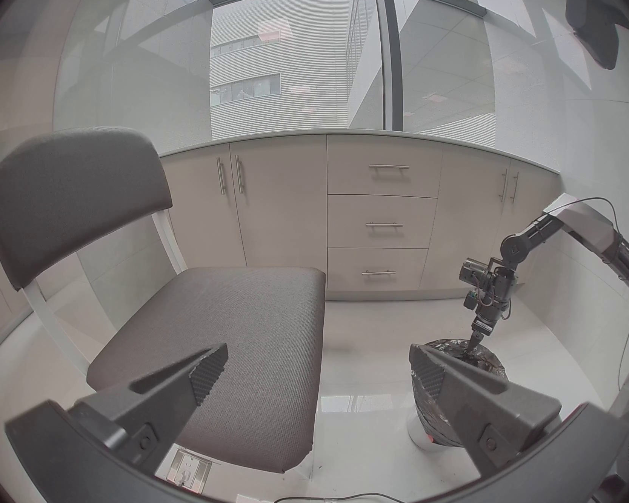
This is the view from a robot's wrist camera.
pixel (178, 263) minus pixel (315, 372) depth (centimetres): 21.0
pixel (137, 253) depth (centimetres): 64.8
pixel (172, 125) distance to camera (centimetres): 74.6
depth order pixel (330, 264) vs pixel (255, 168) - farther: pixel (330, 264)
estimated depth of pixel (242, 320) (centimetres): 29.4
